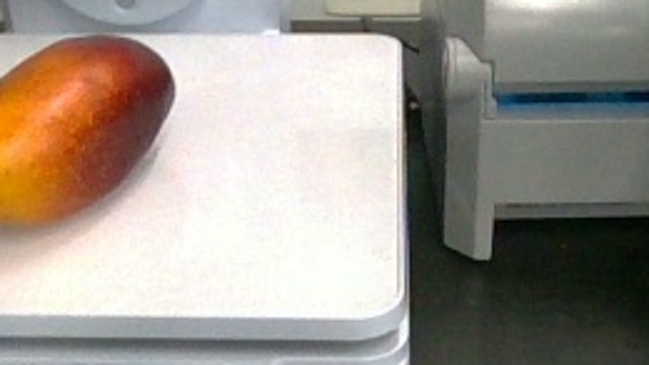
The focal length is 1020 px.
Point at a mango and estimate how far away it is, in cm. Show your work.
Pixel: (53, 138)
Opposite edges: (1, 77), (103, 194)
Size in pixels = sqrt((103 - 1)^2 + (194 - 77)^2) = 155 px
Real size: about 5.8 cm
Distance from the camera = focal length * real size / size in pixels = 1020 * 5.8 / 155 = 38.2 cm
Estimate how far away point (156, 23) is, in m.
0.662
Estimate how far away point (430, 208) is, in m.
0.589
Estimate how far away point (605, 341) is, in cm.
48.3
